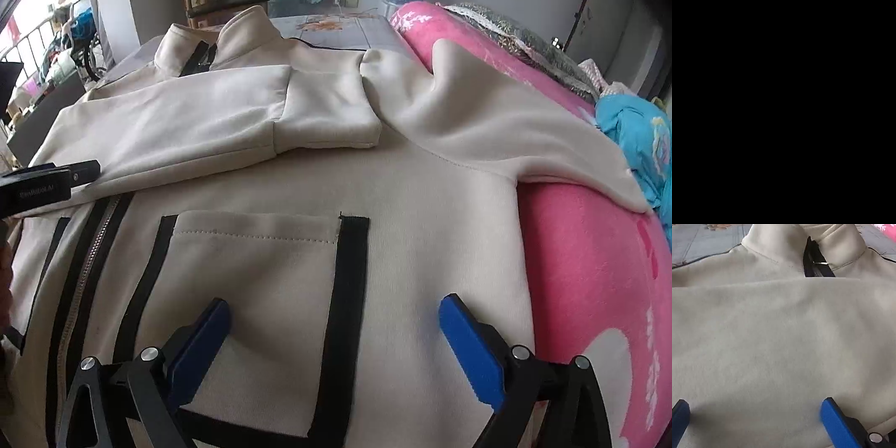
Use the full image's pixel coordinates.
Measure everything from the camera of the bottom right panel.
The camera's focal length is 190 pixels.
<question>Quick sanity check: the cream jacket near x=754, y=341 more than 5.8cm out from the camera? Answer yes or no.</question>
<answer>Yes</answer>
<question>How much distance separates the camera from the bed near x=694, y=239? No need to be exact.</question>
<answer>~29cm</answer>
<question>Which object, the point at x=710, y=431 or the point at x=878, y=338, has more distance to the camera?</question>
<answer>The point at x=878, y=338</answer>
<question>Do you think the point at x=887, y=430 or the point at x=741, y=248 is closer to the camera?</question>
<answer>The point at x=887, y=430</answer>
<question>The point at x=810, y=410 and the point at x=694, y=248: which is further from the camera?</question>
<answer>The point at x=694, y=248</answer>
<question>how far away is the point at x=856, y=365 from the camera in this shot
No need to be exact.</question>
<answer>~13cm</answer>
